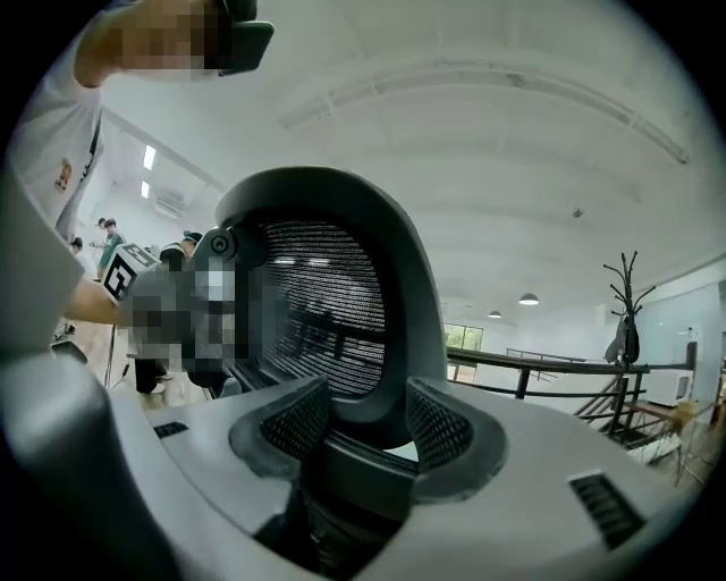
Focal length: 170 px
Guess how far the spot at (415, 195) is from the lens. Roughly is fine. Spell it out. Three hundred fifty-five centimetres.
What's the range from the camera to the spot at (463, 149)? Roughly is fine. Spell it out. Two hundred thirteen centimetres.
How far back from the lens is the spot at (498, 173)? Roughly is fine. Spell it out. Two hundred twenty-nine centimetres.
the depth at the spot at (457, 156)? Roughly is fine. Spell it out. Two hundred thirty centimetres.
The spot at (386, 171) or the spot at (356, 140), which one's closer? The spot at (356, 140).
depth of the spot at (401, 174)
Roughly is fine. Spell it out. Three hundred four centimetres.
